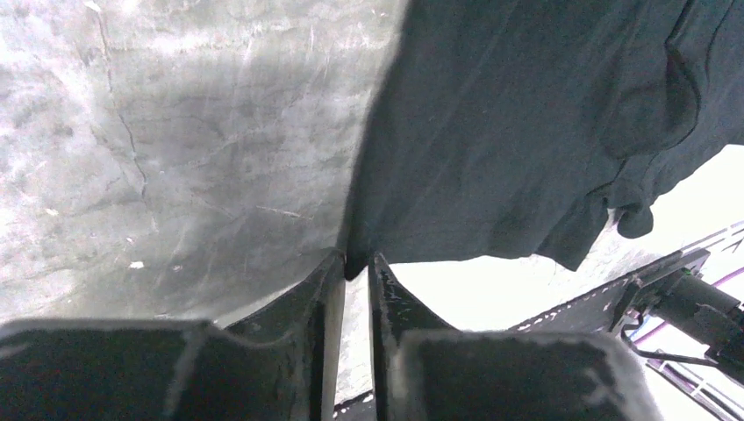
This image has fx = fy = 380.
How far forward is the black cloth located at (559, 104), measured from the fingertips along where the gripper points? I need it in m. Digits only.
0.071
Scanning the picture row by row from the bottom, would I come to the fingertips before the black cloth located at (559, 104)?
yes
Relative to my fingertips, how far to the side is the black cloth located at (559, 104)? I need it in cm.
9.4 right
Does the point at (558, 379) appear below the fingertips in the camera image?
yes
